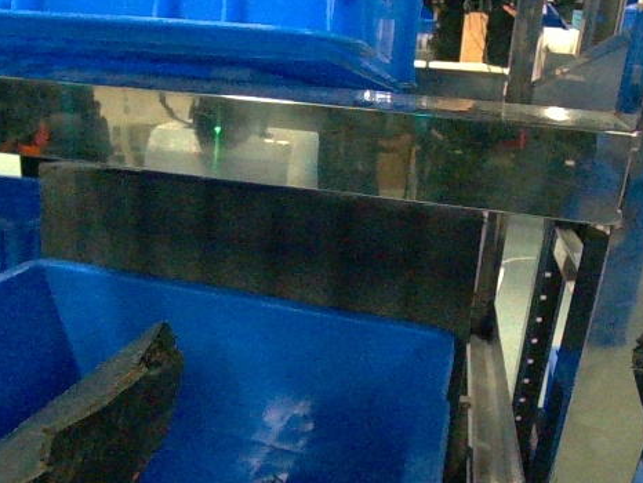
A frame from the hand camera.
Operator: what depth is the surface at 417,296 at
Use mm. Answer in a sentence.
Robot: Looking through the camera, the surface at 417,296 is about 527 millimetres away.
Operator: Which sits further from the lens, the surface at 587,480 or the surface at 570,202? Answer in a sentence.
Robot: Checking the surface at 570,202 against the surface at 587,480, the farther from the camera turns out to be the surface at 587,480.
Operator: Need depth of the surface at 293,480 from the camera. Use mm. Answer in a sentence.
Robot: The surface at 293,480 has a depth from the camera of 558 millimetres.
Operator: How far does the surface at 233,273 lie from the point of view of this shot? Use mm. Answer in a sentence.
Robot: Relative to the camera, the surface at 233,273 sits at a depth of 579 millimetres.
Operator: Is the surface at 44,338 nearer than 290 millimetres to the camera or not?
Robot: Nope
